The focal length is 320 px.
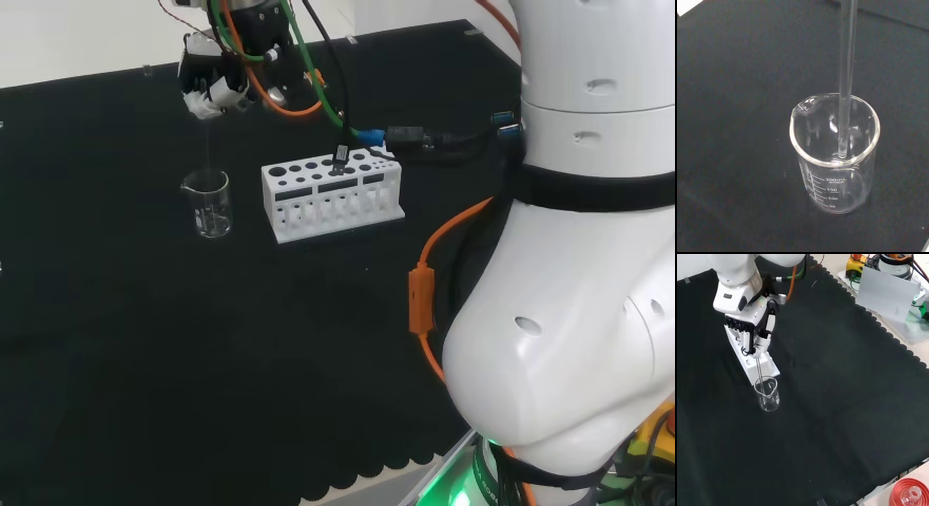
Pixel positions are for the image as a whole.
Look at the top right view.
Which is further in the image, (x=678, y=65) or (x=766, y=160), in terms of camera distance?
(x=678, y=65)

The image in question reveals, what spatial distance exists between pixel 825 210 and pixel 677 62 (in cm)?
30.9

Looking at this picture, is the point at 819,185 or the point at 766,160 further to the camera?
the point at 766,160

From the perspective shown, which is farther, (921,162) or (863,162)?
(921,162)

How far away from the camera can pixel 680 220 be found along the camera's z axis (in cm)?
31.3

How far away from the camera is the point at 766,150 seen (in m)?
0.352

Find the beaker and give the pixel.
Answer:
(836,152)

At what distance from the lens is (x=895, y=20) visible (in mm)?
472

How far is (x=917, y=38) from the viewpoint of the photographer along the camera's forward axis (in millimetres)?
442

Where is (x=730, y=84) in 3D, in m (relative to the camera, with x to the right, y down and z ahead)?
(-0.096, -0.055, 0.425)

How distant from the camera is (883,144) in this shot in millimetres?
343

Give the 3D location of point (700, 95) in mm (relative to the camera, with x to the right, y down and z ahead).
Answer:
(-133, -39, 417)

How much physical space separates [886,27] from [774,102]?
205mm

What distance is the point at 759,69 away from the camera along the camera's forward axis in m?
0.437

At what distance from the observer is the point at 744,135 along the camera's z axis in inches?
14.53

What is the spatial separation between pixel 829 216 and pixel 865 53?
23.6cm

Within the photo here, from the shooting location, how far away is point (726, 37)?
489 millimetres

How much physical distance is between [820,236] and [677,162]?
0.583 feet
